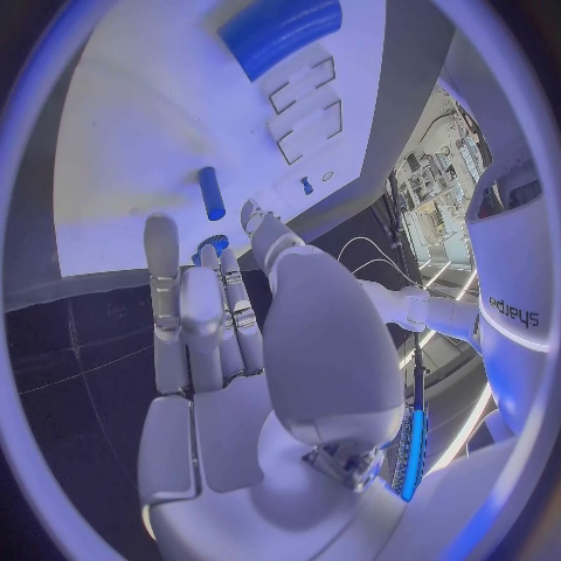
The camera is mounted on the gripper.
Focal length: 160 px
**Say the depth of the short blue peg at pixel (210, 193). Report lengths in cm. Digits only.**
11.9

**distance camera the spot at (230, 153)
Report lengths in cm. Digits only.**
13.1

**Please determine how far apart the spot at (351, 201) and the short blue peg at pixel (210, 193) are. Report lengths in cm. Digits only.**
47.3

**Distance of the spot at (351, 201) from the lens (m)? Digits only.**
0.453

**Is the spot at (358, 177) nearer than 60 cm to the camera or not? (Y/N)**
Y

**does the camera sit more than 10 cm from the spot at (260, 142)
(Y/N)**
Y

